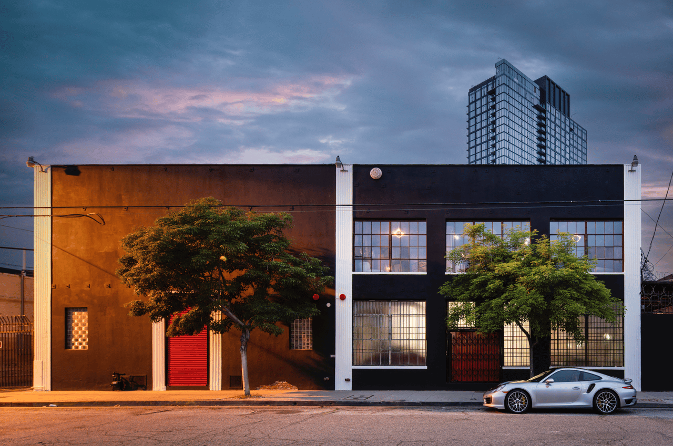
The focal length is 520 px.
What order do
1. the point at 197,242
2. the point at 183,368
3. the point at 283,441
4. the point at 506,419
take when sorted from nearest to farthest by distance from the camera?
the point at 283,441
the point at 506,419
the point at 197,242
the point at 183,368

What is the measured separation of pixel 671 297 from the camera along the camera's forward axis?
1906 cm

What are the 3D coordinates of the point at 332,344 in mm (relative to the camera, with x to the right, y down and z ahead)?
(-166, 4523, 19328)

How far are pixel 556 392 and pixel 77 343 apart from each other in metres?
17.0

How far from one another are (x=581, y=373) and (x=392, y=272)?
7632 millimetres

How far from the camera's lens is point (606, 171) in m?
19.6

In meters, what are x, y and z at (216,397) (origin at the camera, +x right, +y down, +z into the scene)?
(-3.95, 5.77, 17.22)

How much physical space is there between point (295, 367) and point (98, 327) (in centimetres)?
777

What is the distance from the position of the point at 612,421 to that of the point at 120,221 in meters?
17.6

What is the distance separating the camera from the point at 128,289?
20.0m

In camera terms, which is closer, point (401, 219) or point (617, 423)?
point (617, 423)

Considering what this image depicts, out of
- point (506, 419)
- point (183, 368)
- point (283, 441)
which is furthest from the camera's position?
point (183, 368)

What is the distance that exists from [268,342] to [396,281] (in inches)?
208

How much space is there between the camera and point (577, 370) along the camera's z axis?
14.1 m

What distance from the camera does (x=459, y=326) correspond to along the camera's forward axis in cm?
1928

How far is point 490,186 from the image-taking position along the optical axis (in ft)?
65.1

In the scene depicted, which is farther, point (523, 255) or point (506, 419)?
point (523, 255)

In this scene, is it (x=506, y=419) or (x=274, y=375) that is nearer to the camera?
(x=506, y=419)

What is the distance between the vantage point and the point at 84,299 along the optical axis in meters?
20.1

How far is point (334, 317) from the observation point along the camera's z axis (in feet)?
63.8

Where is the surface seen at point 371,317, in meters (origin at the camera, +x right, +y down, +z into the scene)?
(1.32, 3.55, 19.66)

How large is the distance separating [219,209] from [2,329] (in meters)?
10.5

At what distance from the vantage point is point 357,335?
1953 cm
